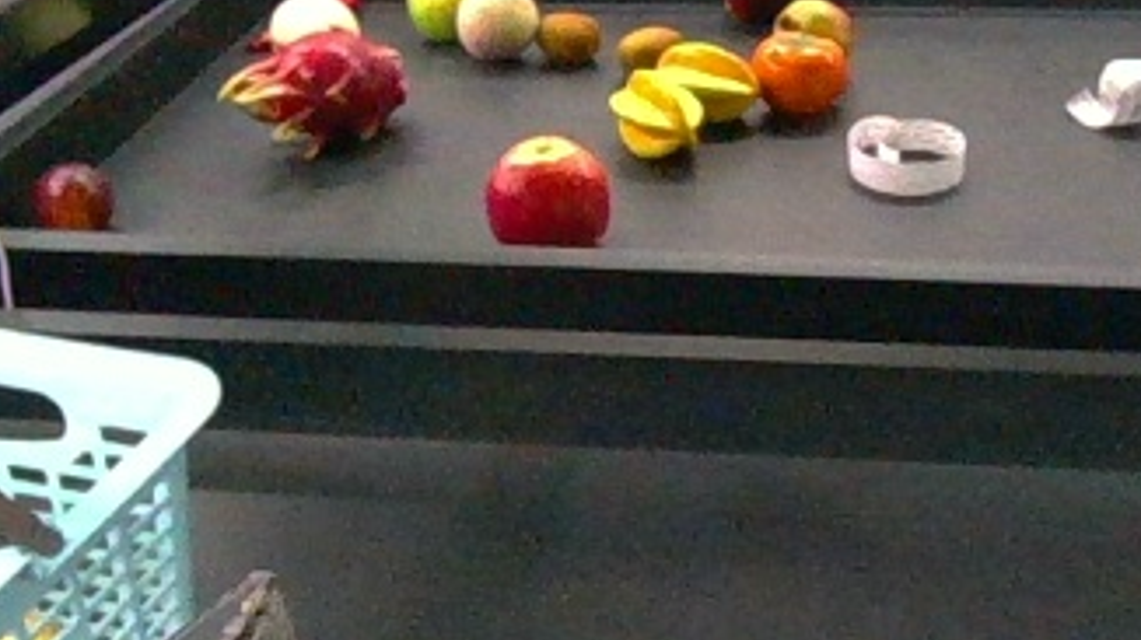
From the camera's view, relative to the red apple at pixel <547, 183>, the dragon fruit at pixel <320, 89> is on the left.
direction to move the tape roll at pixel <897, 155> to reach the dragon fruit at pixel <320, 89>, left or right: left
